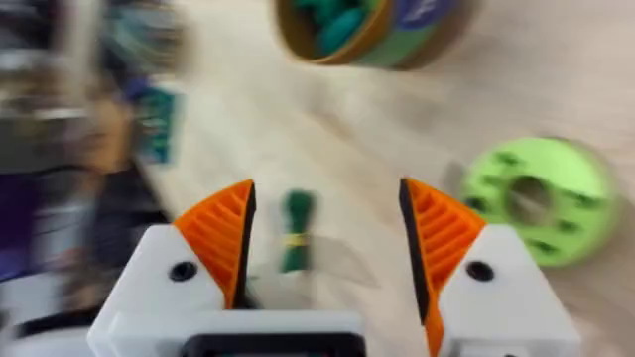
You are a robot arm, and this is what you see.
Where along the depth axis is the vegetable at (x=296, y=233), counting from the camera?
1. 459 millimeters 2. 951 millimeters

1.

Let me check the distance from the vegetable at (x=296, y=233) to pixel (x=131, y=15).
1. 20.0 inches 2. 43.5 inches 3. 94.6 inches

1.

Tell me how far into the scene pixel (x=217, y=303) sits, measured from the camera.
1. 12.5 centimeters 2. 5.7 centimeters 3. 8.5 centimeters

1.

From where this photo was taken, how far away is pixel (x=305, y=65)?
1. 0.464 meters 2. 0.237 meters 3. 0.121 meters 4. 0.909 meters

1.

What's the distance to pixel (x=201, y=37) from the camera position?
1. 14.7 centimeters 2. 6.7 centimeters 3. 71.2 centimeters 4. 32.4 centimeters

3.

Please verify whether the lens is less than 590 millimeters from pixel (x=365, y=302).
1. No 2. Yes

2.

